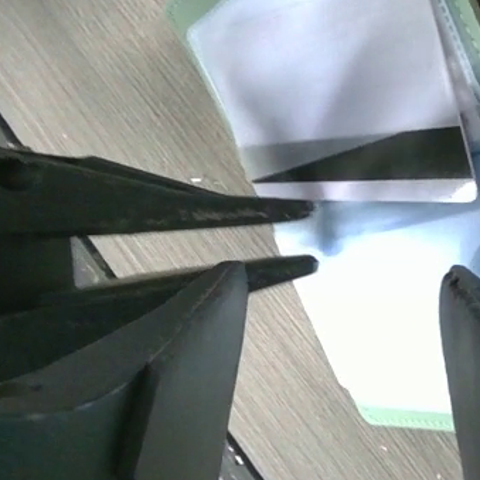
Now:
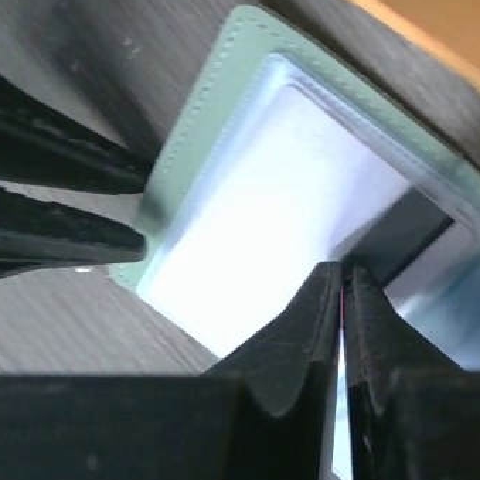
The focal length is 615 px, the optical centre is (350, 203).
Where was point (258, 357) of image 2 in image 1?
on the gripper
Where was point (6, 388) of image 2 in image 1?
on the gripper
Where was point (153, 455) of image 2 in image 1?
on the gripper
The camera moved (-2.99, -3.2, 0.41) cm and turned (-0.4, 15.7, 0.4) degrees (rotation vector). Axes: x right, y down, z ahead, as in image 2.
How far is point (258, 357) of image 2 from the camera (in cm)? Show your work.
In image 1: it moves with the camera, so can't triangulate
Depth ≈ 8.7 cm
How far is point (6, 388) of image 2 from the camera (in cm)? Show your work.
In image 1: it moves with the camera, so can't triangulate
Depth ≈ 3.4 cm
